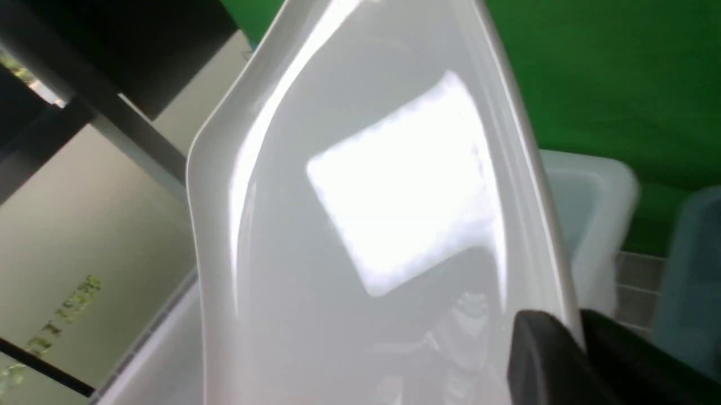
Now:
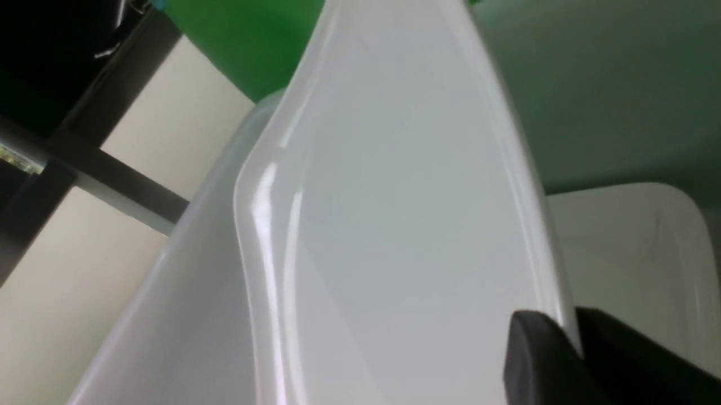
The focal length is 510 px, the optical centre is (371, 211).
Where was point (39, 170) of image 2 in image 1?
[62, 103]
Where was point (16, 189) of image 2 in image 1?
[38, 117]
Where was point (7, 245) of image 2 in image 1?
[20, 165]
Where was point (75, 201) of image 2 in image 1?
[86, 135]
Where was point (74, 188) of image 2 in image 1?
[88, 125]
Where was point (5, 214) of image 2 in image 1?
[24, 137]
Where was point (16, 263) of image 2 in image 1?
[24, 183]
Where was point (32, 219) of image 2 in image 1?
[48, 147]
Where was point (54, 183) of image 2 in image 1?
[74, 120]
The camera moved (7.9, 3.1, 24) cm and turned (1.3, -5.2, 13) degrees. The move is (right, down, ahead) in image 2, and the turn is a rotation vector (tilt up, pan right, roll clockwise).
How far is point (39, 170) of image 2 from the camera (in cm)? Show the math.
Match in image 1: (62, 103)
Lens distortion: small
Corrected for the turn = (62, 103) rotated by (-1.3, 5.2, -13) degrees = (109, 183)
Parallax in x = 109 − 39 = 70 px
Pixels from centre = 109 − 371 = -262 px
Depth = (focal length × move right − pixels from centre × move ahead) ÷ parallax = (510 × 7.9 − (-262) × 24) ÷ 70 = (4029 − (-6288)) ÷ 70 = 10317 ÷ 70 = 147.4 cm
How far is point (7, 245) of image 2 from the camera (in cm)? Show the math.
Match in image 1: (20, 165)
Lens distortion: small
Corrected for the turn = (20, 165) rotated by (-1.3, 5.2, -13) degrees = (84, 249)
Parallax in x = 84 − 7 = 77 px
Pixels from centre = 84 − 371 = -287 px
Depth = (focal length × move right − pixels from centre × move ahead) ÷ parallax = (510 × 7.9 − (-287) × 24) ÷ 77 = (4029 − (-6888)) ÷ 77 = 10917 ÷ 77 = 141.8 cm
